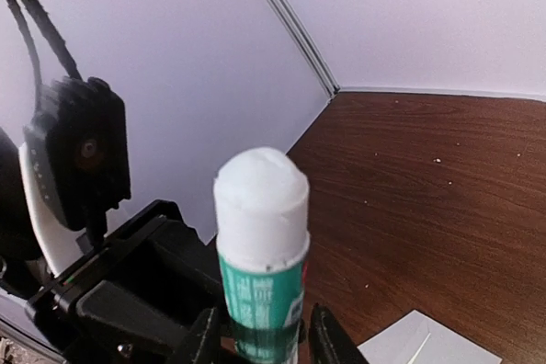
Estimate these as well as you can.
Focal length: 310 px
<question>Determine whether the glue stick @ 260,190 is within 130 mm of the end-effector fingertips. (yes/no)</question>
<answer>yes</answer>
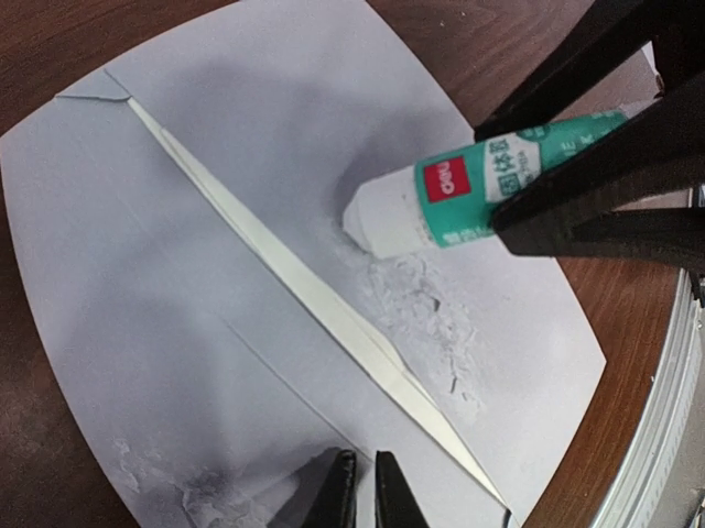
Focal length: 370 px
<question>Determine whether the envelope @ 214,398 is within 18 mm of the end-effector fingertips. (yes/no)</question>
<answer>no</answer>
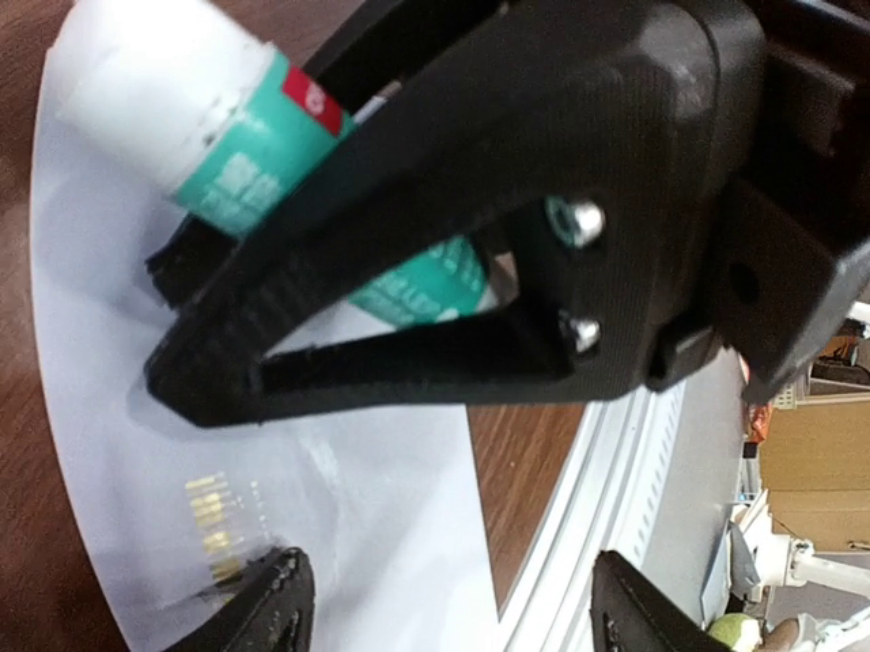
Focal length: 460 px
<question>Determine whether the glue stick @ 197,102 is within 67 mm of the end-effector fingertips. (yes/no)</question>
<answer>no</answer>
